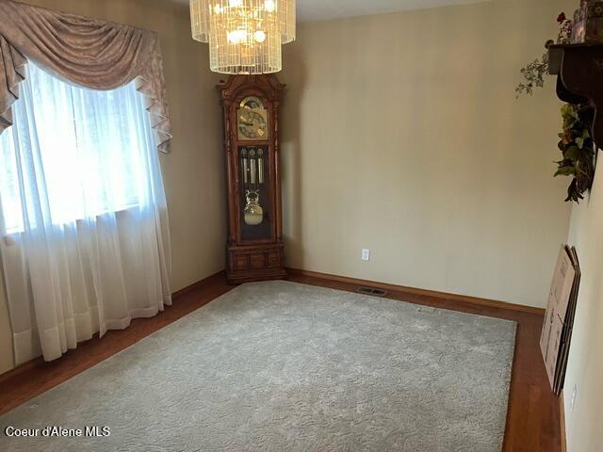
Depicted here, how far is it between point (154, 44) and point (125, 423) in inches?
103

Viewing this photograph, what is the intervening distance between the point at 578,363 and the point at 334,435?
1.18m

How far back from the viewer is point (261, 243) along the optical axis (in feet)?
14.4

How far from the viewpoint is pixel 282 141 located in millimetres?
4449

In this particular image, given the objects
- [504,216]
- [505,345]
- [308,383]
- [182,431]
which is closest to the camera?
[182,431]

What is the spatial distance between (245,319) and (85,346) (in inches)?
44.7

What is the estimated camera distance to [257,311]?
365 centimetres

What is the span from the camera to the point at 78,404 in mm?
2422

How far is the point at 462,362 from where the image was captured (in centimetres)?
284

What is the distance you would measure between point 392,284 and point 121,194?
2.51 meters

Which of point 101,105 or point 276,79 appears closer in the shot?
point 101,105

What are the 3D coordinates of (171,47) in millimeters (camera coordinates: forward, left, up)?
(3695, 1079, 1476)

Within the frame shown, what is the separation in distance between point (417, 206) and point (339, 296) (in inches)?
41.5

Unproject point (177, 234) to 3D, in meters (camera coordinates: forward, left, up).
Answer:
(4.02, 1.11, -0.08)

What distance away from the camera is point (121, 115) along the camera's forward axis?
128 inches

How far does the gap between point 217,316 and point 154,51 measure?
6.85 ft

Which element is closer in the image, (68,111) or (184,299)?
(68,111)

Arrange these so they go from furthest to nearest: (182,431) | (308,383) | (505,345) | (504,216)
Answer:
1. (504,216)
2. (505,345)
3. (308,383)
4. (182,431)

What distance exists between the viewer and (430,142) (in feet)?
12.5

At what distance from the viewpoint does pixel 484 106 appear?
3549 mm

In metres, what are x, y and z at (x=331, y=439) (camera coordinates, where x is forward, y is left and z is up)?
(2.14, -0.14, -1.02)

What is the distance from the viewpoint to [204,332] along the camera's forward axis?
10.7 feet
